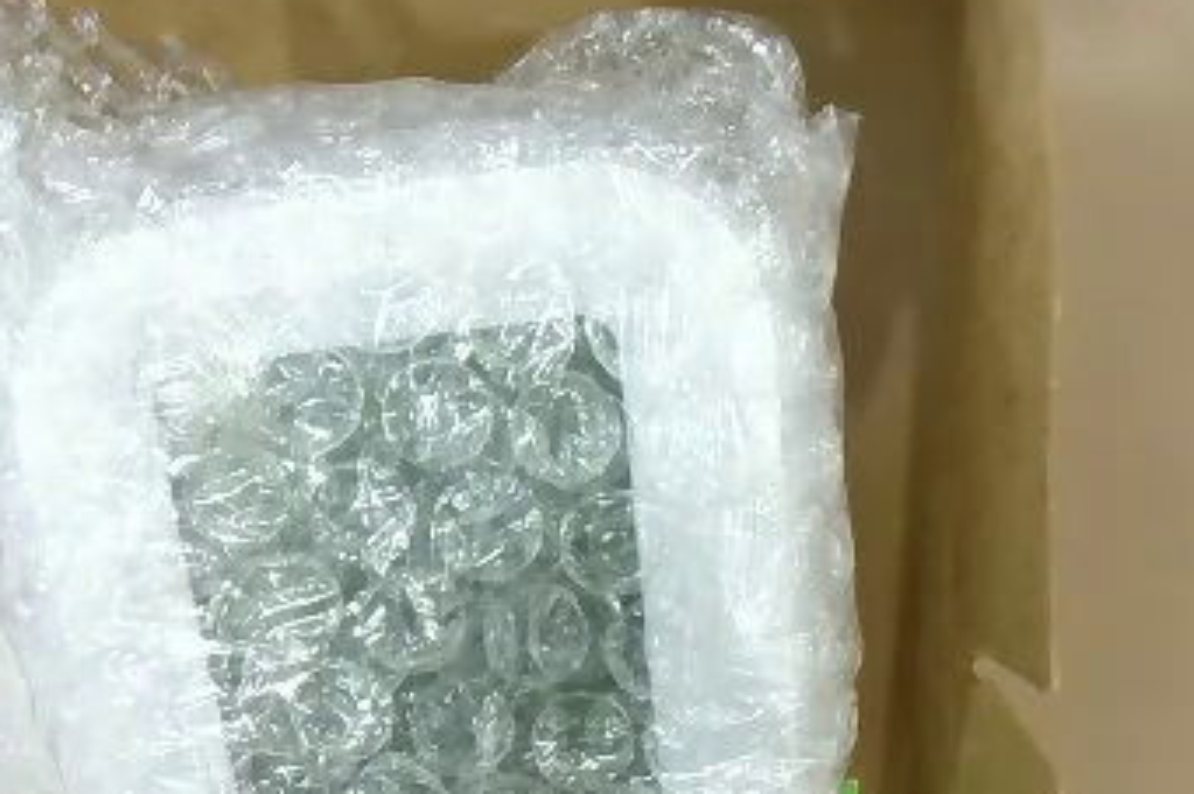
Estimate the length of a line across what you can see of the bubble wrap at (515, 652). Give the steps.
Actual span ≈ 7.6 cm
Endpoints: (4, 622), (853, 672)
Apparent span = √((853 − 4)² + (672 − 622)²) = 850 px
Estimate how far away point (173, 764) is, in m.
0.109
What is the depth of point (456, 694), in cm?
10.7
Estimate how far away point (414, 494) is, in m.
0.103
